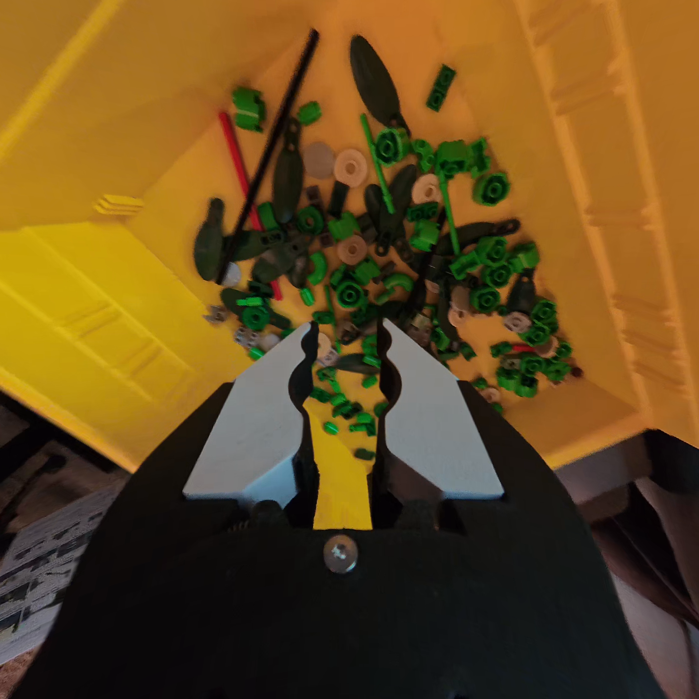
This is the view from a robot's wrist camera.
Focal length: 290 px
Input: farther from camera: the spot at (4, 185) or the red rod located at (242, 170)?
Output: The red rod located at (242, 170).
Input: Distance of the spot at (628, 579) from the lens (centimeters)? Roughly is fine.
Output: 52 centimetres.
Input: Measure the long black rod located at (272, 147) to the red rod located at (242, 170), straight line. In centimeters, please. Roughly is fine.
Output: 2 centimetres.
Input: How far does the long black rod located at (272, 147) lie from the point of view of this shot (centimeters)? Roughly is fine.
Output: 15 centimetres.
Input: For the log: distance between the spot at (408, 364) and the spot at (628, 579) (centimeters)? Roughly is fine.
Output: 76 centimetres.
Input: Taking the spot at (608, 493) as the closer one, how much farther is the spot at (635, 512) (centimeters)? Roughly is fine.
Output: 8 centimetres.
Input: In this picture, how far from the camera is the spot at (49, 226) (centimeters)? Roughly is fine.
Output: 13 centimetres.
